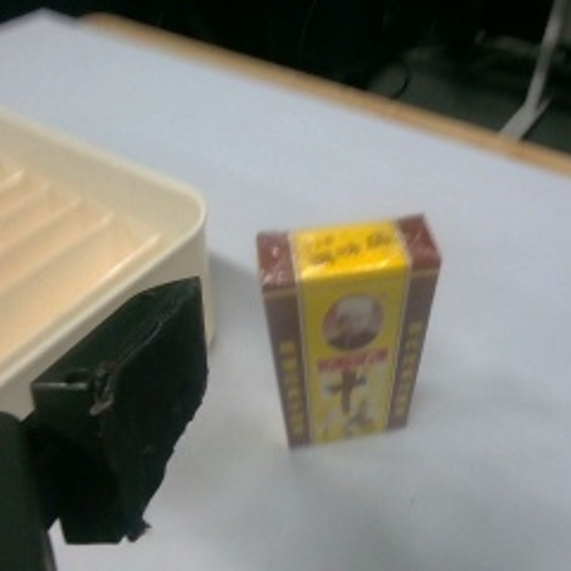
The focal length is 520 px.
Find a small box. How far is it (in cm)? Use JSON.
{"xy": [348, 277], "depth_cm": 16.5}
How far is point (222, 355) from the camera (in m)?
0.285
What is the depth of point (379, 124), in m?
0.453
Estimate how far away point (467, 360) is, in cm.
28.8
